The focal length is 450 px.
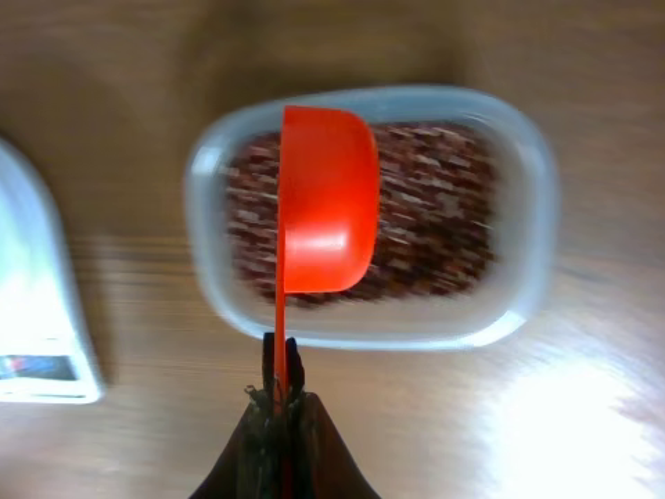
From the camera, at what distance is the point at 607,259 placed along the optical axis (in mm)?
268

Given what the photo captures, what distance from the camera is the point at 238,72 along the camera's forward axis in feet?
0.876

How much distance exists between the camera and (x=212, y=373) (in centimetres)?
32.9

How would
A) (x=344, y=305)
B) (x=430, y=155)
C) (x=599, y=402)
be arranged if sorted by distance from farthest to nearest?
(x=599, y=402) > (x=344, y=305) > (x=430, y=155)

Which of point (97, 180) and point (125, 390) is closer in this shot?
point (97, 180)

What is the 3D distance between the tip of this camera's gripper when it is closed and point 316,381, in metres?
0.231

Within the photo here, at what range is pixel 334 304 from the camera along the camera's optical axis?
246 millimetres

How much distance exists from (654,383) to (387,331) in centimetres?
17.9

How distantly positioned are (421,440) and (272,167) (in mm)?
221

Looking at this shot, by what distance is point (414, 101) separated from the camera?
0.190 meters

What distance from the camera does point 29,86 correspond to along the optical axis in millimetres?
288

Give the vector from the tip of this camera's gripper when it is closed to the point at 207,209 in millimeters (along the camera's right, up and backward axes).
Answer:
(-53, 54, -121)

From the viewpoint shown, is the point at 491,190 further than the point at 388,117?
Yes

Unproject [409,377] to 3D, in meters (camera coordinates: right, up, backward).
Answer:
(0.051, -0.086, -0.307)

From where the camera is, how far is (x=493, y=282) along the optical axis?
230mm

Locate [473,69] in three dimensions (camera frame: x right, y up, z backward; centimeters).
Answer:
(7.6, 9.7, -25.0)

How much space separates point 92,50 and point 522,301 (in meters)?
0.291

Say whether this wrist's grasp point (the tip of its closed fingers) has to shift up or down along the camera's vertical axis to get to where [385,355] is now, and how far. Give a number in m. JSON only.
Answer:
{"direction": "down", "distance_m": 0.036}

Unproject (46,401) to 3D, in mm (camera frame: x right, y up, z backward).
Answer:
(-231, -123, -342)

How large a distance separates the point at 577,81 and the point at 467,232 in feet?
0.325

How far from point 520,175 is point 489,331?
7.1 cm

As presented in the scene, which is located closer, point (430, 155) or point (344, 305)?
point (430, 155)

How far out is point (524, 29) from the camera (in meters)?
0.241

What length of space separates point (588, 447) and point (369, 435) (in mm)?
139

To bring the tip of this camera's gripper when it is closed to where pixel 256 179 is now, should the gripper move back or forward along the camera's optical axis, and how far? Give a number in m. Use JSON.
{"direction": "forward", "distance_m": 0.123}

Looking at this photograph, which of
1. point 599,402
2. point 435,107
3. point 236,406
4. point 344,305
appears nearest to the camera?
point 435,107

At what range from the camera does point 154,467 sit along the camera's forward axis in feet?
1.194
